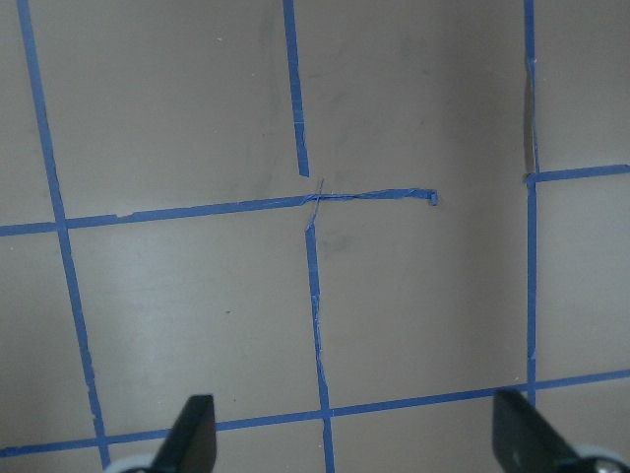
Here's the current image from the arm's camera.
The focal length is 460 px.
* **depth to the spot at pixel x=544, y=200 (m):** 0.48
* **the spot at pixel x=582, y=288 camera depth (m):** 0.51
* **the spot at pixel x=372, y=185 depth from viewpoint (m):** 0.47
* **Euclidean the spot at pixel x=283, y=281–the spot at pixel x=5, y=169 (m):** 0.29
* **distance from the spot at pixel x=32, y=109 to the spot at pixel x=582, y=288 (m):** 0.59
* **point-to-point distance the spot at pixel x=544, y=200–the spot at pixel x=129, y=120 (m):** 0.43
